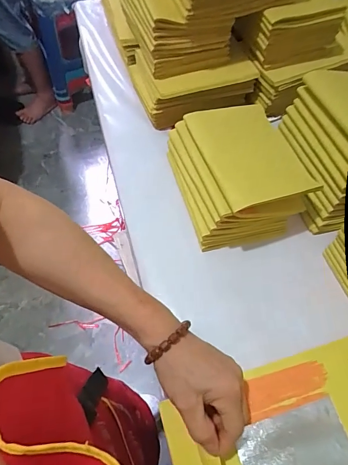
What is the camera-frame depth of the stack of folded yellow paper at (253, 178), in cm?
45.6
